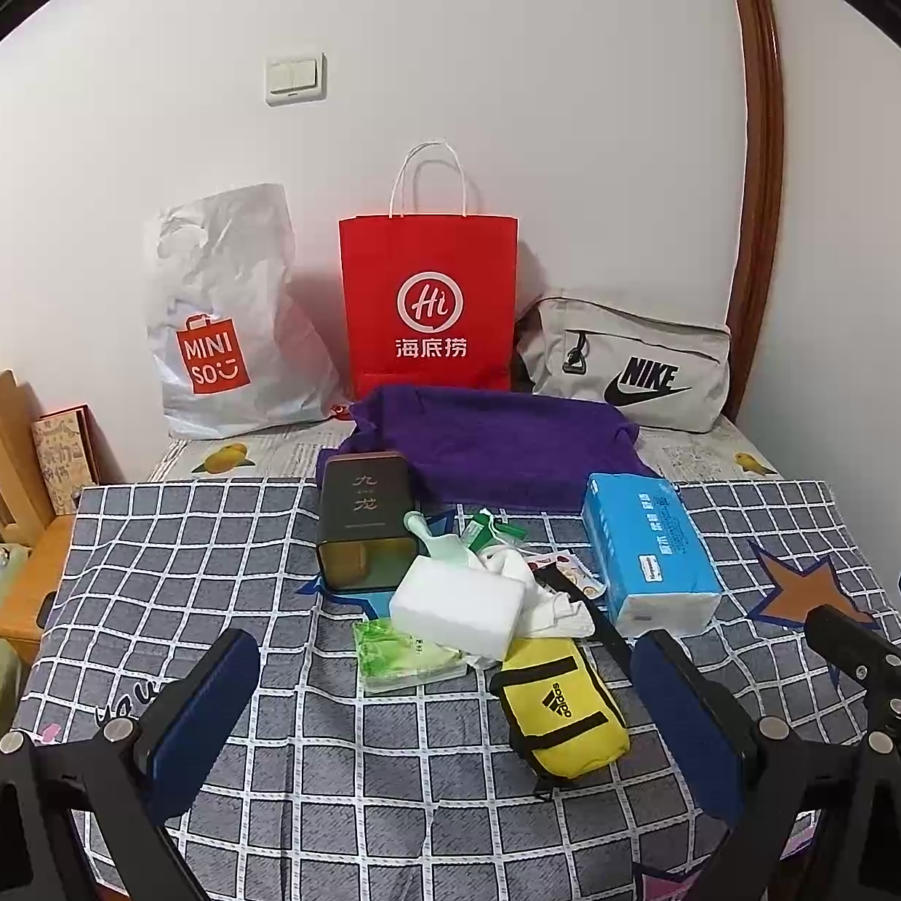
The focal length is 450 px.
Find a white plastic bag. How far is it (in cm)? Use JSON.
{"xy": [242, 362], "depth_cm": 47.8}
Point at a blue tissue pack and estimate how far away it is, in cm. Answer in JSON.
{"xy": [654, 563], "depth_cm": 32.1}
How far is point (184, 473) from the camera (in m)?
0.499
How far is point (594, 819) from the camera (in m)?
0.218
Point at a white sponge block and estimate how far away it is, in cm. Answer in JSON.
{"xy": [452, 605], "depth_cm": 28.2}
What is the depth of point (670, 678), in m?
0.085
